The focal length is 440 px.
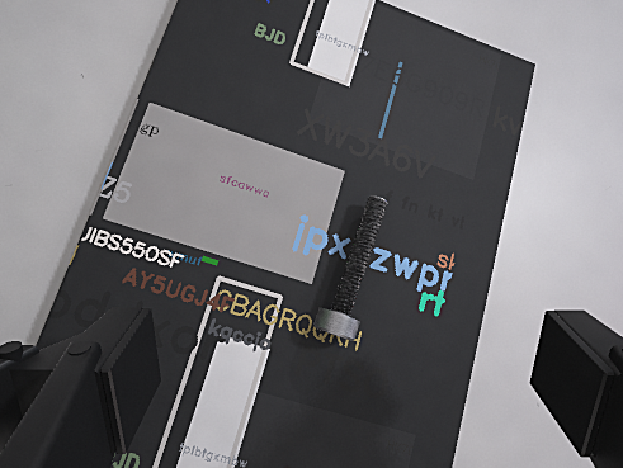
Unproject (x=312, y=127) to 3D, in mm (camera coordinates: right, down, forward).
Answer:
(1, -42, 173)

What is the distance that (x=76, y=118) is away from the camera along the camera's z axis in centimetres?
16.8

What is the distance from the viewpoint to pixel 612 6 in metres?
0.225

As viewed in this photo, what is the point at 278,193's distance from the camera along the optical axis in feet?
0.546

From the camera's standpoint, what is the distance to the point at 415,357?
167mm

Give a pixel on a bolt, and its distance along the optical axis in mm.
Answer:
(353, 274), 156 mm

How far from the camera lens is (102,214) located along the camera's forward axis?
154 mm

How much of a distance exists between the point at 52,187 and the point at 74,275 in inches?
1.47

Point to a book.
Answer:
(277, 223)

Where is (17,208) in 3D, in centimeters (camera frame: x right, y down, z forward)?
(-10.6, -0.9, 15.9)

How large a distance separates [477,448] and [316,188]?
0.122 m

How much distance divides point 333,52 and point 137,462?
0.544ft

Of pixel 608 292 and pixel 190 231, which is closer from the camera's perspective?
pixel 190 231

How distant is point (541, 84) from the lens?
0.210m

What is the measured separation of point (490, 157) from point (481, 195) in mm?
17

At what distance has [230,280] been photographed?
0.158m

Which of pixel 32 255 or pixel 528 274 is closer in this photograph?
pixel 32 255

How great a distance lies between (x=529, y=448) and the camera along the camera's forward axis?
0.594 ft

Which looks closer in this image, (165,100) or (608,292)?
(165,100)
